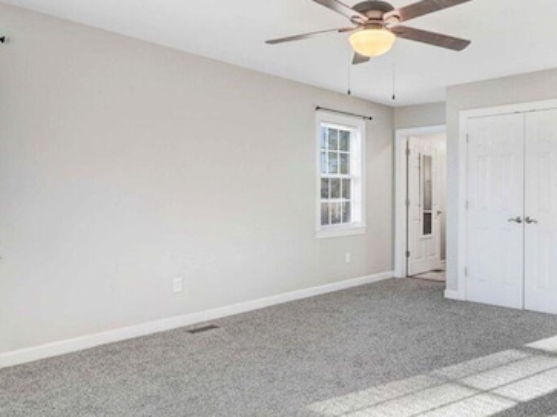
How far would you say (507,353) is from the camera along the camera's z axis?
356cm

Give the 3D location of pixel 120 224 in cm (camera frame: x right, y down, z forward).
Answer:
(-130, 14, 429)

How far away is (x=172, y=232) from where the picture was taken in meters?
4.63

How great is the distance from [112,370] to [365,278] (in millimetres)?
3866

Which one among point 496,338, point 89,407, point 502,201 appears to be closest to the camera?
point 89,407

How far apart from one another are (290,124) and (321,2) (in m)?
3.05

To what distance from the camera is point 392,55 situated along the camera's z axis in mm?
4550

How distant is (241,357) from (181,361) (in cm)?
43

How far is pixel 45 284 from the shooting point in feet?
12.7

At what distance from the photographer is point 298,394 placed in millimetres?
2956

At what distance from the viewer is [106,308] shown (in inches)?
166

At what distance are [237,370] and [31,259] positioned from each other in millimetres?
1715

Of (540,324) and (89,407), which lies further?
(540,324)

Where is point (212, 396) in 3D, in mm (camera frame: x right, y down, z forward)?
(-386, 1133, 2994)

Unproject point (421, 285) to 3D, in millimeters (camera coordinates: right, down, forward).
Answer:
(1909, 1034, 6358)

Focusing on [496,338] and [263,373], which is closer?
[263,373]

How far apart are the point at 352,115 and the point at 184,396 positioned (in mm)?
4402

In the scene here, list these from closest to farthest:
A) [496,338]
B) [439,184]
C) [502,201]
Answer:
[496,338] < [502,201] < [439,184]

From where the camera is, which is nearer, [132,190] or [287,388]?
[287,388]

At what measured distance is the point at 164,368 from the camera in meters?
3.53

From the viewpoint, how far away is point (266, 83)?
17.8 feet

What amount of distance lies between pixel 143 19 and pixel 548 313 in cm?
458

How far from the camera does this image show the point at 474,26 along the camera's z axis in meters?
3.70
